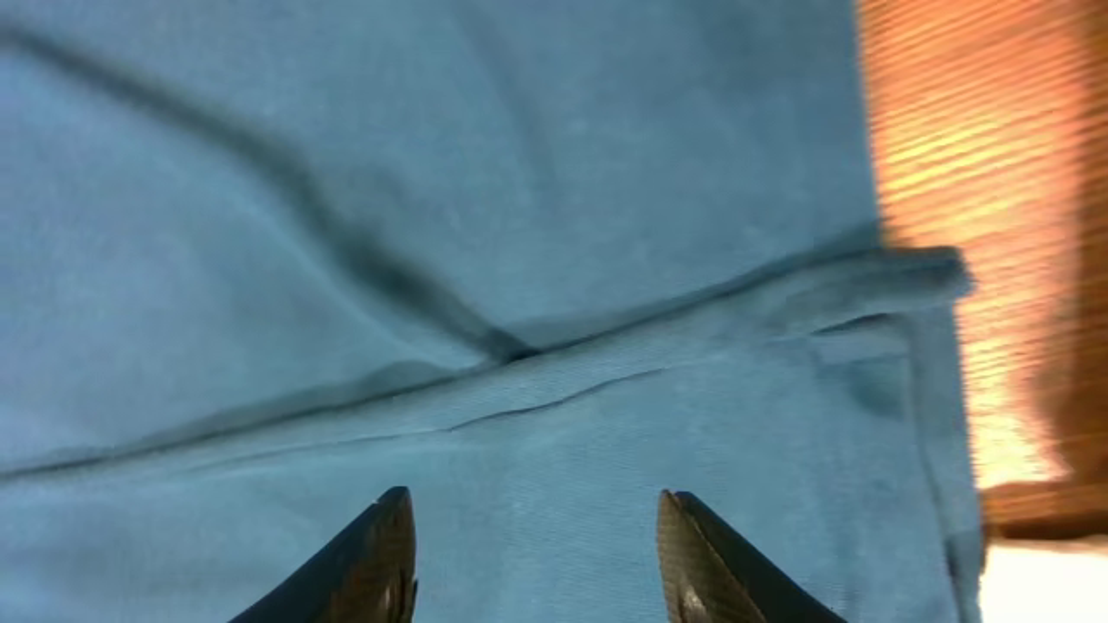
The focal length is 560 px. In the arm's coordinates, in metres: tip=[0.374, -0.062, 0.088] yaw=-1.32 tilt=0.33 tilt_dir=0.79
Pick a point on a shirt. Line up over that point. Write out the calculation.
Shirt: pixel (518, 374)
Where the gripper would land: (600, 372)
Gap right in the image: about -0.028 m
Gap up in the image: about -0.002 m
Image right, in the arm's axes = (cos(yaw), sin(yaw)) = (cos(-1.32), sin(-1.32)) = (0.248, -0.969)
Image up, in the arm's axes = (-sin(yaw), cos(yaw)) = (0.969, 0.248)
Move = gap right * image right + gap up * image up = -0.028 * (0.248, -0.969) + (-0.002) * (0.969, 0.248) = (-0.009, 0.027) m
Target = tip + move = (0.374, -0.062) + (-0.009, 0.027) = (0.365, -0.035) m
Distance to move = sqrt((-0.009)^2 + 0.027^2) = 0.028 m
Lined up to begin with (within 0.02 m)? 0.028 >= 0.02, so no
